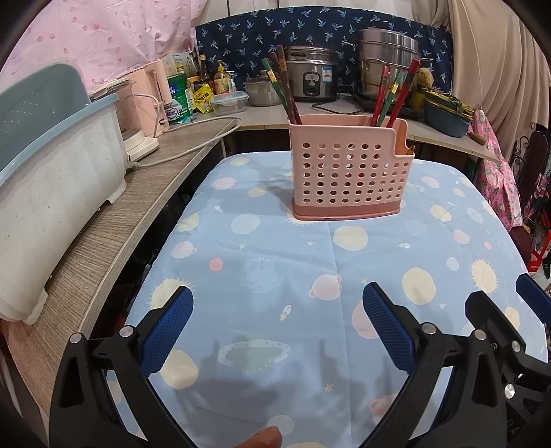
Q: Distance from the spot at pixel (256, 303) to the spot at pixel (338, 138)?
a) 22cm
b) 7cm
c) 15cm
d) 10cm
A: a
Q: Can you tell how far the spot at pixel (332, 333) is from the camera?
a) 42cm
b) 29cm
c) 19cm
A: c
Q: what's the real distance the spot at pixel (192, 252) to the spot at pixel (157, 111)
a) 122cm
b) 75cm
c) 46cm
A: c
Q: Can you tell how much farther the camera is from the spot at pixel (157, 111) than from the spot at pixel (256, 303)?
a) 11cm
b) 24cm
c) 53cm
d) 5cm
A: b
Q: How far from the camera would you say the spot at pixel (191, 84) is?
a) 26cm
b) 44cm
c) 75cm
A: c
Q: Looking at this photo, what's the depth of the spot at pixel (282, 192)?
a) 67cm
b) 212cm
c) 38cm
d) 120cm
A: c
